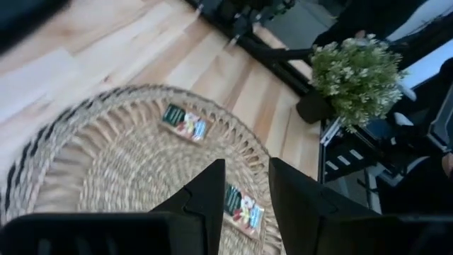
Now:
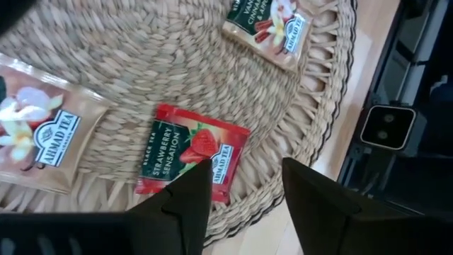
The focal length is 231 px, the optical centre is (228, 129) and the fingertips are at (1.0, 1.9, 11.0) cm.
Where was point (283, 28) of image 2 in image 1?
[248, 213]
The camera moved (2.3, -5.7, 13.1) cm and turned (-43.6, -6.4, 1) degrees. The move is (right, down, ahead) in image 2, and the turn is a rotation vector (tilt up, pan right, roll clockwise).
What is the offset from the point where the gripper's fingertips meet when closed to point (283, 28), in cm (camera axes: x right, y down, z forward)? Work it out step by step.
In image 1: (248, 213)
Lens distortion: small
With the camera's turn undone = (248, 213) rotated by (43.6, 6.4, -1) degrees = (276, 27)
Disparity in x = 276 - 283 = -7 px, too small to triangulate
Depth by eye ≈ 18.8 cm
Right of the camera = (x - centre x) × depth / focal length = (283 - 228) × 18.8 / 231 = 4.5 cm
Down from the camera = (y - centre y) × depth / focal length = (28 - 129) × 18.8 / 231 = -8.2 cm
Offset = (right, down, depth) - fingertips = (4.5, -8.2, 18.8) - (1.0, 1.9, 11.0) = (3.5, -10.1, 7.8) cm
Is that point where the fingertips would close? no
